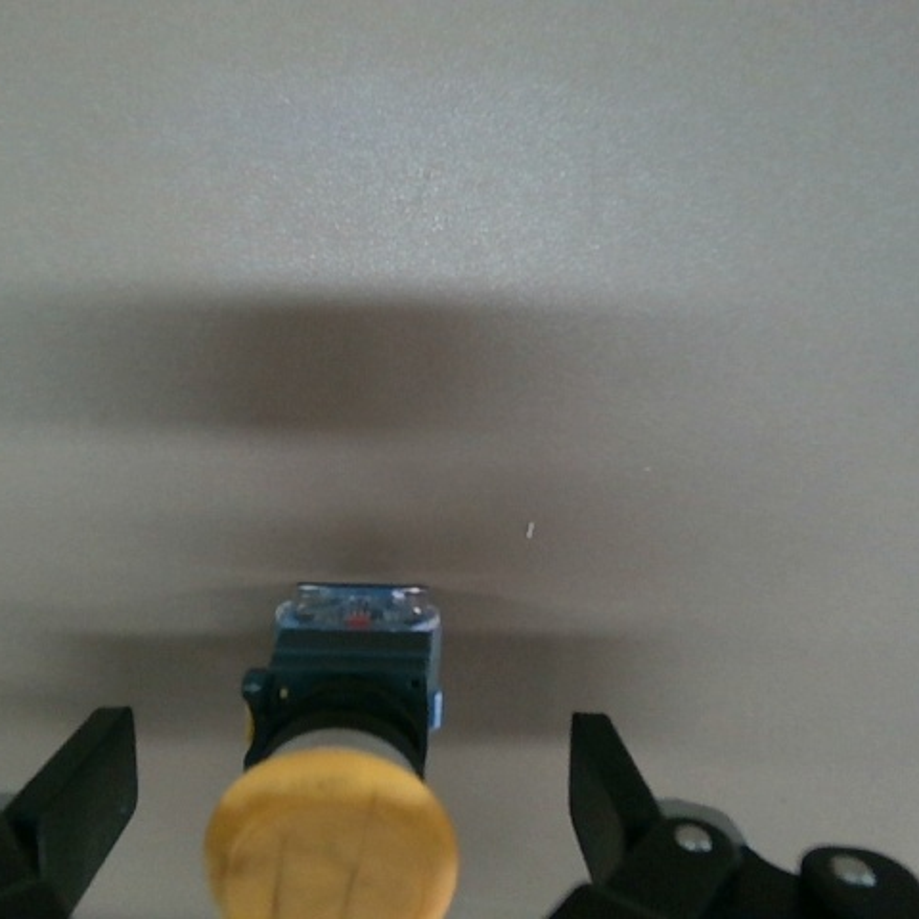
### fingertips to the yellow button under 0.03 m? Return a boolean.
false

